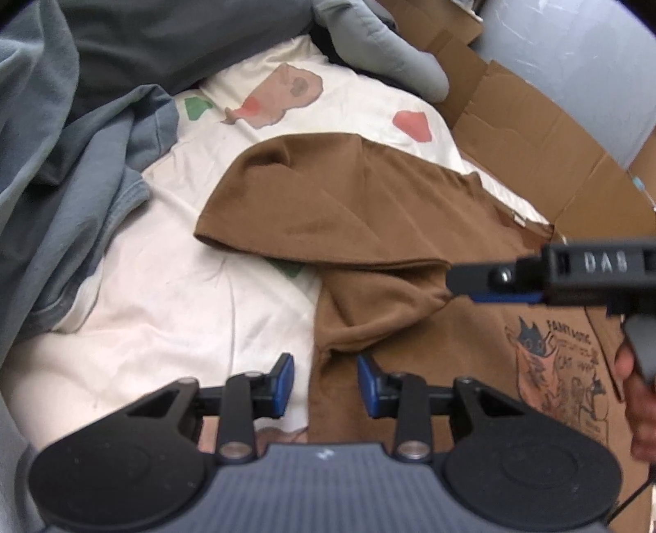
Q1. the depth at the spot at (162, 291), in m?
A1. 0.161m

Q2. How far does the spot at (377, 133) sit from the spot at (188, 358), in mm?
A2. 297mm

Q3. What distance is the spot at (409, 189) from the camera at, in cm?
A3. 27.6cm

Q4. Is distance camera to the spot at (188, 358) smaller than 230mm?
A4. yes

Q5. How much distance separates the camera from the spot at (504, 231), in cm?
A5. 30.7cm

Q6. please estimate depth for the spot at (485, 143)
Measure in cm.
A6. 49.0cm

